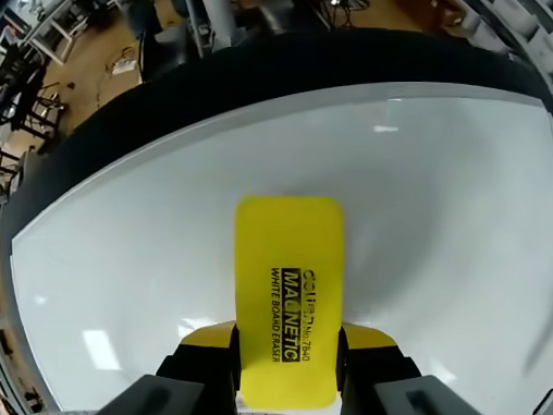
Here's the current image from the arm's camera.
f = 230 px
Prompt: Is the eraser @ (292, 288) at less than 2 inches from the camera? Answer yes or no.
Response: no

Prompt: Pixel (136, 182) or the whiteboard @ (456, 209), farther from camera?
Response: pixel (136, 182)

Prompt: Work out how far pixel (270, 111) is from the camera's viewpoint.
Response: 5.8 inches

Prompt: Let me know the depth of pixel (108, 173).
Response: 6.0 inches

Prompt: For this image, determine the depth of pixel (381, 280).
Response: 4.9 inches

